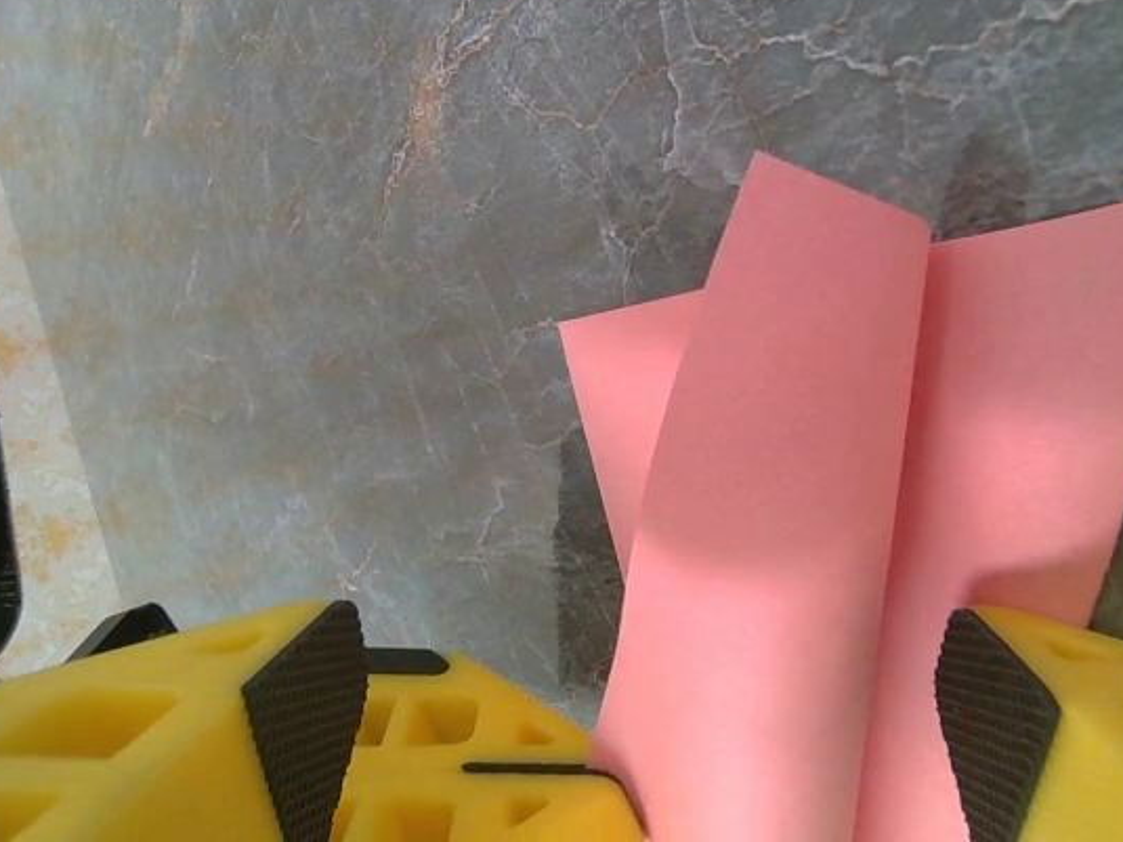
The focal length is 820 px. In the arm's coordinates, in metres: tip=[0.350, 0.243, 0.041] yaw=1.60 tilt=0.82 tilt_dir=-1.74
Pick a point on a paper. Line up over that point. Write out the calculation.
Paper: pixel (895, 423)
Going straight down, the gripper lands at: (673, 628)
Offset right in the picture ≈ 0.018 m
Offset up in the picture ≈ 0.027 m
Picture right, in the arm's axes = (cos(yaw), sin(yaw)) = (cos(1.60), sin(1.60)) = (-0.029, 1.000)
Picture up, in the arm's axes = (-sin(yaw), cos(yaw)) = (-1.000, -0.029)
Move = offset right × picture right + offset up × picture up = 0.018 × (-0.029, 1.000) + 0.027 × (-1.000, -0.029) = (-0.028, 0.017) m
New position = tip + move = (0.350, 0.243) + (-0.028, 0.017) = (0.322, 0.260) m
Distance to move = √((-0.028)² + 0.017²) = 0.033 m
Lined up before the move (within 0.02 m)? 0.033 ≥ 0.02, so no
